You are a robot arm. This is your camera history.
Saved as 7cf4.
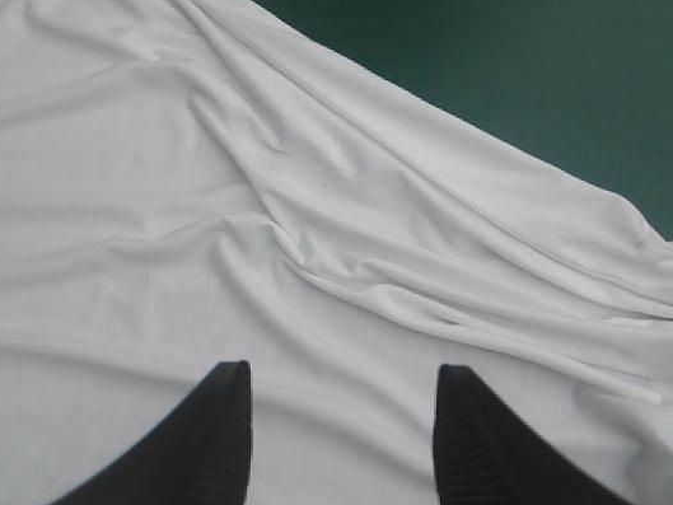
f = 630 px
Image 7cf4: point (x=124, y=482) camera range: 7.8 centimeters
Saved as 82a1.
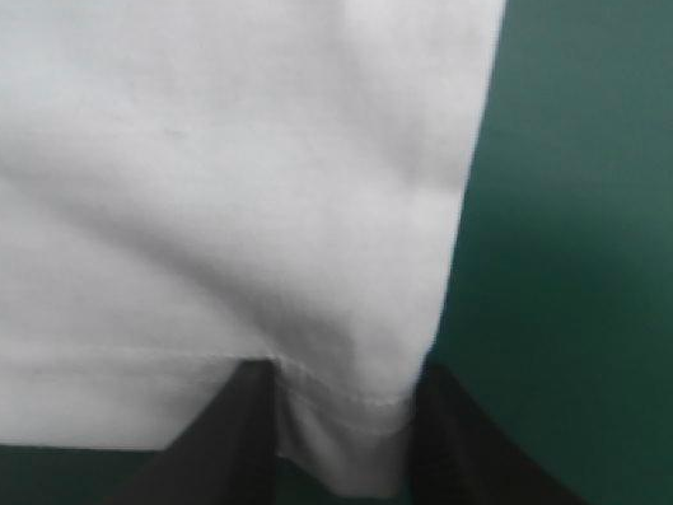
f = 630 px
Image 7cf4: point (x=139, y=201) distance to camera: 39.0 centimeters
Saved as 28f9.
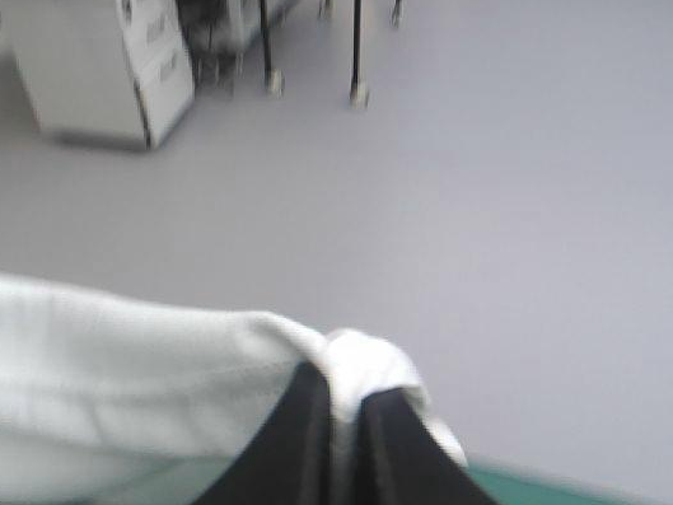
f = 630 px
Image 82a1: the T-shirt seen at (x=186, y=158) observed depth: 10.2 centimeters
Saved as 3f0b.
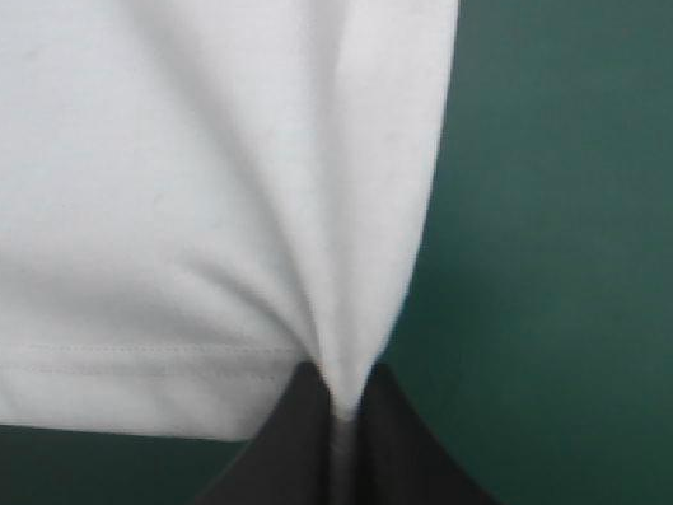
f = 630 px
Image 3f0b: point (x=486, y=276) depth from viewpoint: 23.7 centimeters
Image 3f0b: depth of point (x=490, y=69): 23.1 centimeters
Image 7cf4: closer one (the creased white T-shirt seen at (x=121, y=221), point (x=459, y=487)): point (x=459, y=487)
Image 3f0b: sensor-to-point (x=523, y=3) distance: 22.8 centimeters
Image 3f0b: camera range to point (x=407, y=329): 24.1 centimeters
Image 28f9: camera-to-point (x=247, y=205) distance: 194.1 centimeters
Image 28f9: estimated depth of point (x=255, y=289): 164.7 centimeters
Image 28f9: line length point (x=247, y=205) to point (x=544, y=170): 99.2 centimeters
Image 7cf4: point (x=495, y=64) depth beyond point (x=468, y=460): 32.0 centimeters
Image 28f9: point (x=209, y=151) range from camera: 218.5 centimeters
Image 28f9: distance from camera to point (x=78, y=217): 188.8 centimeters
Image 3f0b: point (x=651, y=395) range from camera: 23.3 centimeters
